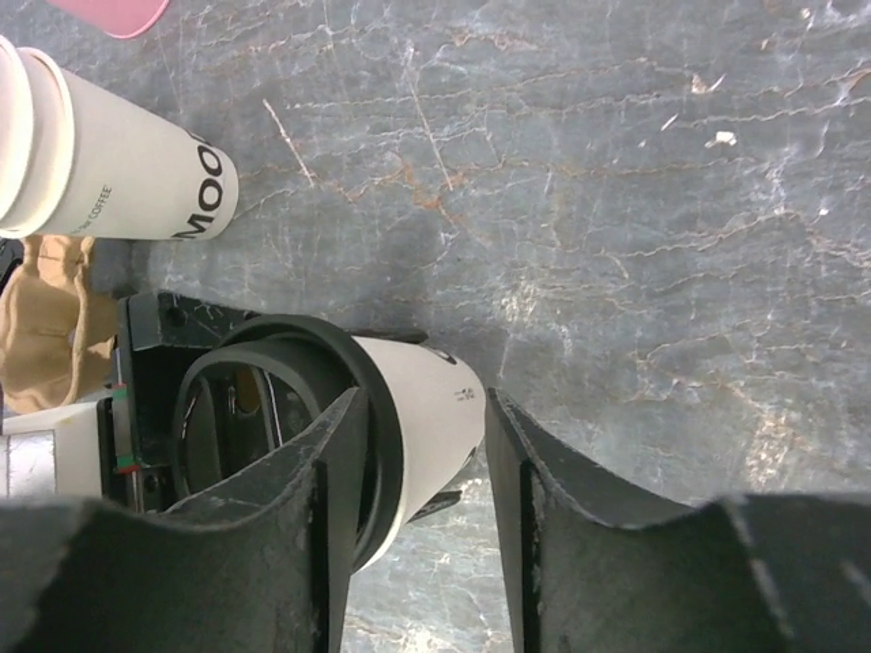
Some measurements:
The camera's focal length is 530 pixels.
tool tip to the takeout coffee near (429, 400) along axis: 0.02m.
